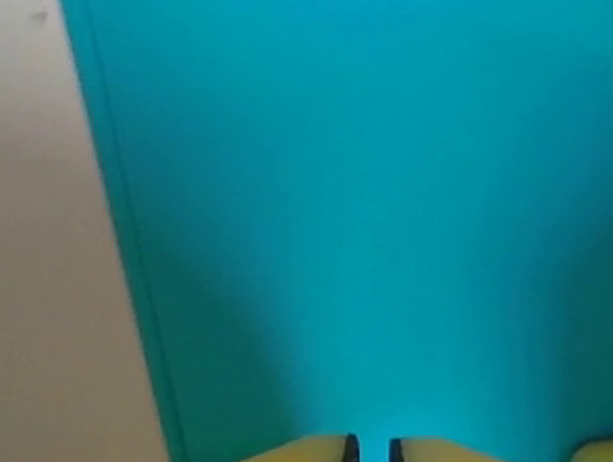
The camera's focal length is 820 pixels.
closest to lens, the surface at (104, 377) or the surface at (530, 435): The surface at (104, 377)
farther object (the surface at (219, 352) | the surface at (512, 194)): The surface at (512, 194)
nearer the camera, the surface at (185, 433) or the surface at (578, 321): The surface at (185, 433)
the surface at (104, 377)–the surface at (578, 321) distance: 7.4 cm
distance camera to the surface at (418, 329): 11.5 cm
